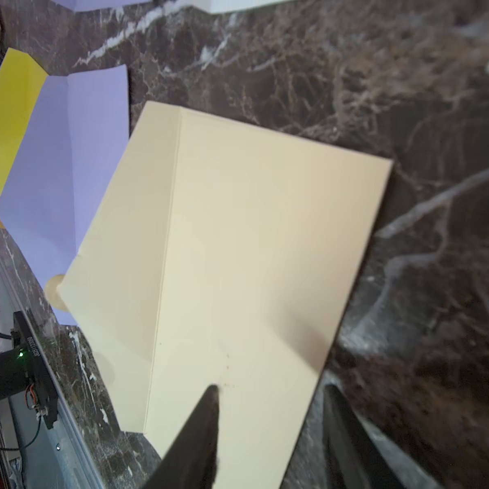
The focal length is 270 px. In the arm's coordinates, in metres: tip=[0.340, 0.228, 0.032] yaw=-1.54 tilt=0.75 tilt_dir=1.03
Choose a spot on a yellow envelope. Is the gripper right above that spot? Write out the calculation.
Yellow envelope: at (4, 117)
Going straight down, the gripper lands at: (299, 377)
Offset right in the image ≈ -0.382 m
Offset up in the image ≈ 0.166 m
Image right, in the arm's axes = (cos(yaw), sin(yaw)) = (cos(-1.54), sin(-1.54)) = (0.031, -1.000)
Image up, in the arm's axes = (-sin(yaw), cos(yaw)) = (1.000, 0.031)
Move = offset right · image right + offset up · image up = -0.382 · (0.031, -1.000) + 0.166 · (1.000, 0.031) = (0.154, 0.387) m
Goal = tip + move = (0.340, 0.228) + (0.154, 0.387) = (0.494, 0.615) m
Length of the move = √(0.154² + 0.387²) = 0.417 m
Lined up (within 0.02 m)? 0.417 ≥ 0.02, so no
